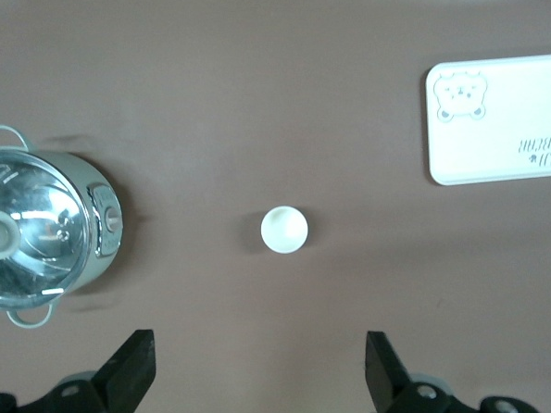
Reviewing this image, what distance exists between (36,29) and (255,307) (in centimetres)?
63.4

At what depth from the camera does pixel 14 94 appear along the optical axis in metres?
0.648

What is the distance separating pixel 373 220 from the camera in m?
0.679

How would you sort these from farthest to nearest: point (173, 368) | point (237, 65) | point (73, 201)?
point (173, 368) > point (237, 65) > point (73, 201)

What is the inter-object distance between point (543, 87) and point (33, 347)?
42.71 inches

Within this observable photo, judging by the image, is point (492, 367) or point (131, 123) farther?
point (492, 367)

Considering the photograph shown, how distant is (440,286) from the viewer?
0.692 m

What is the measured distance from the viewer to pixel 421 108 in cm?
66.4

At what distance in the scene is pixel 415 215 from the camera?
2.231 feet

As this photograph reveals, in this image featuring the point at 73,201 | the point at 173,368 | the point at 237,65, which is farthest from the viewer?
the point at 173,368

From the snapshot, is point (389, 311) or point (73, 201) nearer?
point (73, 201)

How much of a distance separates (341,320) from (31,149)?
0.606 m

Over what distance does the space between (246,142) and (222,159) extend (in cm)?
5.5

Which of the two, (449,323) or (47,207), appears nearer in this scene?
(47,207)

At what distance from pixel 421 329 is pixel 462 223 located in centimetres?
22.3

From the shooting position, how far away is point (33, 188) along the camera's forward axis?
0.579m

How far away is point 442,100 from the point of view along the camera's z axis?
2.167ft

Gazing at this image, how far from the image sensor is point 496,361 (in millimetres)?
707

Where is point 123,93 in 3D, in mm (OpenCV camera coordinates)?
(-272, -204, 651)

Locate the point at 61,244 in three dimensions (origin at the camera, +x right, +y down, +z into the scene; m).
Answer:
(-0.347, 0.063, 0.585)

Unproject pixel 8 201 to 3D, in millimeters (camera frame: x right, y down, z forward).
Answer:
(-427, -8, 579)

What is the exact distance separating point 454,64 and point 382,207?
0.293m

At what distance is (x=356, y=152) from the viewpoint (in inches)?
26.31
